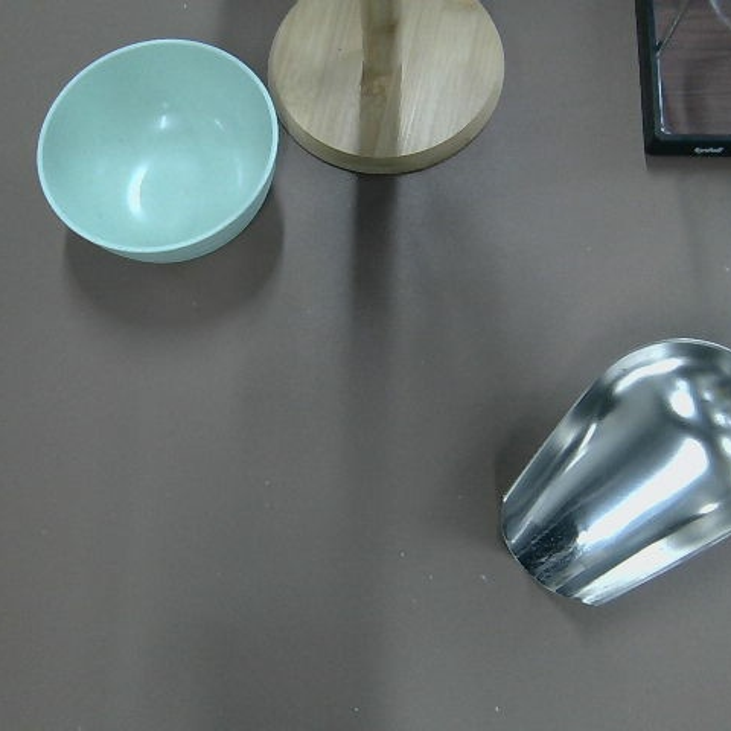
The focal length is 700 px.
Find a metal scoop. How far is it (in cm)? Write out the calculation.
Location: (673, 450)
Edges: (629, 353), (730, 533)
Size in the image = √((730 − 629)² + (533 − 353)²) = 206 px
Real size ≈ 9.7 cm
Distance from the camera = focal length × real size ÷ size in the image = 700 × 9.7 ÷ 206 = 33.0 cm
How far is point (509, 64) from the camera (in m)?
0.452
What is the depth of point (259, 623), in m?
0.371
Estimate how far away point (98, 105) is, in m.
0.414
